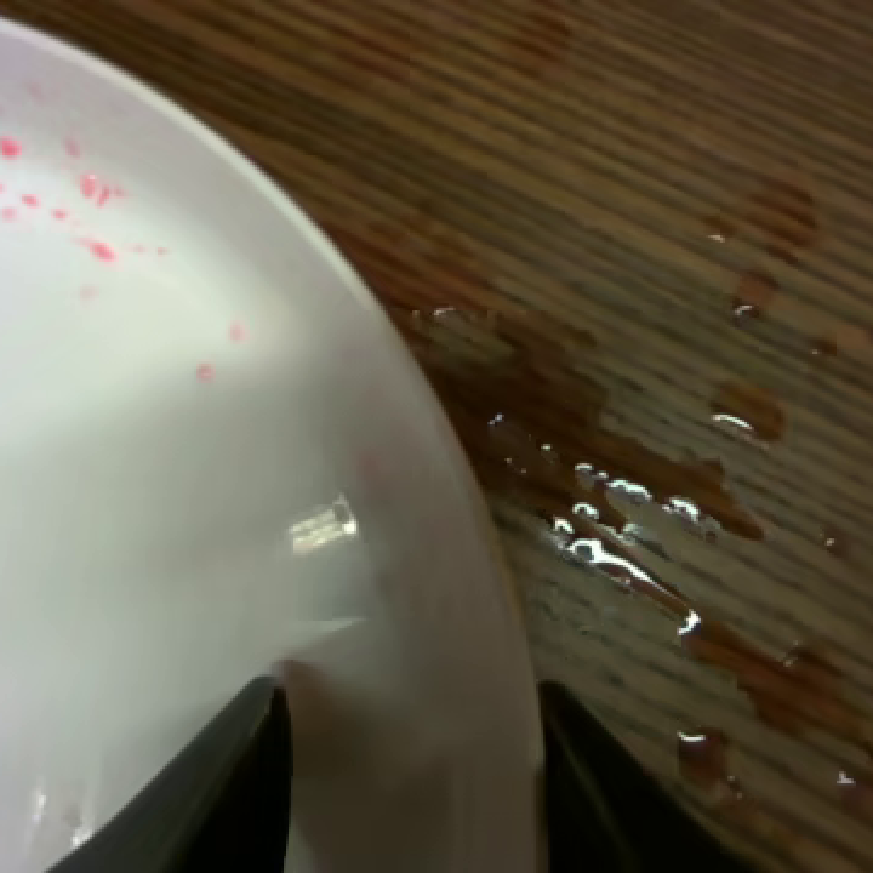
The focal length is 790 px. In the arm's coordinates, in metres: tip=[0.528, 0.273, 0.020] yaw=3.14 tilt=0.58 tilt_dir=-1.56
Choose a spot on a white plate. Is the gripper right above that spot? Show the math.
White plate: at (52, 476)
Spot straight below the gripper: (401, 720)
Offset right in the image ~ -0.047 m
Offset up in the image ~ 0.031 m
Image right, in the arm's axes = (cos(yaw), sin(yaw)) = (cos(3.14), sin(3.14)) = (-1.000, 0.002)
Image up, in the arm's axes = (-sin(yaw), cos(yaw)) = (-0.002, -1.000)
Move = offset right * image right + offset up * image up = -0.047 * (-1.000, 0.002) + 0.031 * (-0.002, -1.000) = (0.047, -0.031) m
New position = tip + move = (0.528, 0.273) + (0.047, -0.031) = (0.575, 0.242) m
Distance to move = sqrt(0.047**2 + (-0.031)**2) = 0.056 m
Lined up (within 0.02 m)? 0.056 >= 0.02, so no
